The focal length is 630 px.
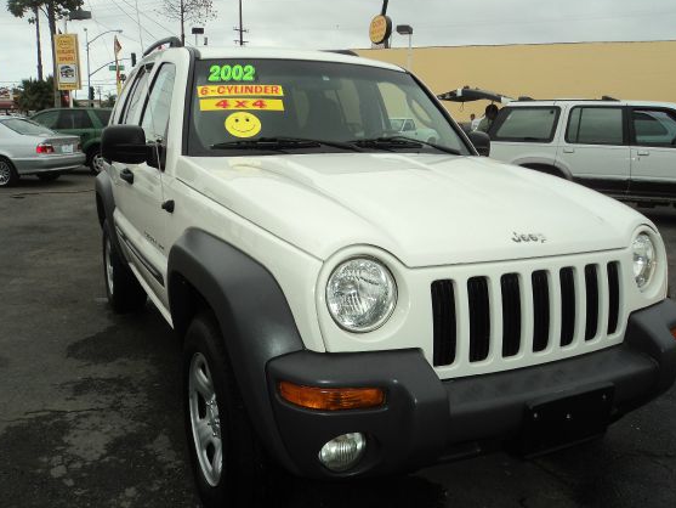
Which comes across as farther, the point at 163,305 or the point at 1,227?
the point at 1,227

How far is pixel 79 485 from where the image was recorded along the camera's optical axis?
259 cm

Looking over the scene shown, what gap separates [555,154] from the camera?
935cm

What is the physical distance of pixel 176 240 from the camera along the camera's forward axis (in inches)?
108

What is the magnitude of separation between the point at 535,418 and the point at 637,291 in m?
0.72

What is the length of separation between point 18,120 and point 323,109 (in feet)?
40.6

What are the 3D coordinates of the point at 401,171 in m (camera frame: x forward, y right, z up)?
(2.65, 0.26, 0.34)

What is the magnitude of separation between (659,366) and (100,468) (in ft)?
7.44

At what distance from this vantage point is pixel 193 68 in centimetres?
317

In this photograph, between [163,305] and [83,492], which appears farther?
[163,305]

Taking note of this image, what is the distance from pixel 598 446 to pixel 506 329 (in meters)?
1.32

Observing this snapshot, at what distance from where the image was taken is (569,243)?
2.17 meters

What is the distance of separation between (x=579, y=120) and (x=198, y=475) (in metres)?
8.46

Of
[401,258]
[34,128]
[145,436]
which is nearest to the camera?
[401,258]

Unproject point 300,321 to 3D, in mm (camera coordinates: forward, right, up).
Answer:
(1845, -110, -196)

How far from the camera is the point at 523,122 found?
31.7 ft

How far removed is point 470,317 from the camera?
6.43 feet

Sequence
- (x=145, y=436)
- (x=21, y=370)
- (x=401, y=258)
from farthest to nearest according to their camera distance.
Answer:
1. (x=21, y=370)
2. (x=145, y=436)
3. (x=401, y=258)

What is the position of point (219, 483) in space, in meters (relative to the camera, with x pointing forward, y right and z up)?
(2.23, -0.42, -0.81)

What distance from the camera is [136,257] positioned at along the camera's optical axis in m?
3.77

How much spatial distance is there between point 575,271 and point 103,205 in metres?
3.67

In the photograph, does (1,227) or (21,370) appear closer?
(21,370)

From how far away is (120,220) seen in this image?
425cm
